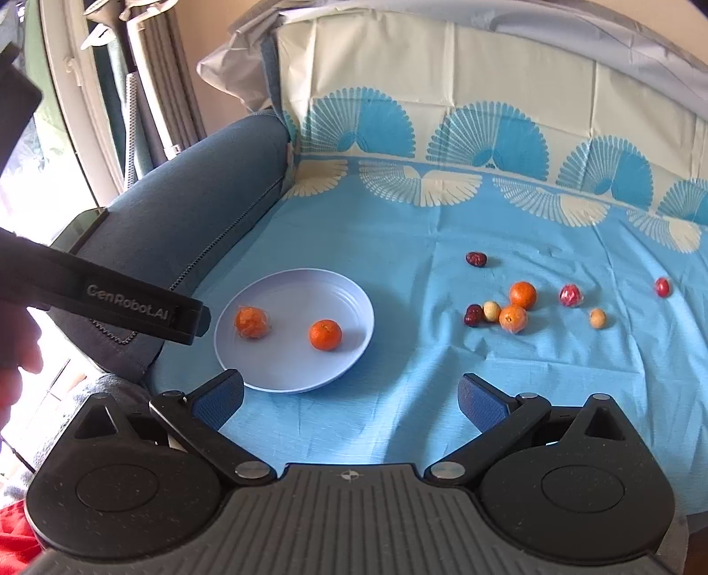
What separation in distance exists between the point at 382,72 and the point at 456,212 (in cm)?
34.3

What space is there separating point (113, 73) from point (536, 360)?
1.18 meters

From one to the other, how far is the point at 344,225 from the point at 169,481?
0.55m

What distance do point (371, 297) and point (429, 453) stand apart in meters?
0.22

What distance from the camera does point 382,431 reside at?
0.30 metres

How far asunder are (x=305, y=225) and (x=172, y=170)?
26.3cm

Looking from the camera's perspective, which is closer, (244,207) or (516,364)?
(516,364)

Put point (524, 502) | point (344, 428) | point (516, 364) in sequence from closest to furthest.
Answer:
point (524, 502), point (344, 428), point (516, 364)

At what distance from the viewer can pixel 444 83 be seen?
55.9cm

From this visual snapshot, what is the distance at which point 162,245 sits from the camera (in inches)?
16.21

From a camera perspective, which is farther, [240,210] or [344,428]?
[240,210]

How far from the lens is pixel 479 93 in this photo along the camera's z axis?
550 mm

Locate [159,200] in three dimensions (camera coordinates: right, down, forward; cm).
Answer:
(-29.0, -14.5, 42.6)

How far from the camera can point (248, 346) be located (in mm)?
389

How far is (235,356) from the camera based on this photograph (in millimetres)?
374

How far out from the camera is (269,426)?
32.2 cm

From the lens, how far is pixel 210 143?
569 mm

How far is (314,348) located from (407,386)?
117 mm

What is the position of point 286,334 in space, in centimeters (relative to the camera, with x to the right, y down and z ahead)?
(-7.9, 4.6, 40.1)

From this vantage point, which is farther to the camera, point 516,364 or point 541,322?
point 541,322

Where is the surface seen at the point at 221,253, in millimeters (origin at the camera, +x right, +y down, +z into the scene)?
(-223, -74, 537)

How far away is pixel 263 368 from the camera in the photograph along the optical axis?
365mm

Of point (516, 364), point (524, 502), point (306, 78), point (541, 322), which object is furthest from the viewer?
point (306, 78)
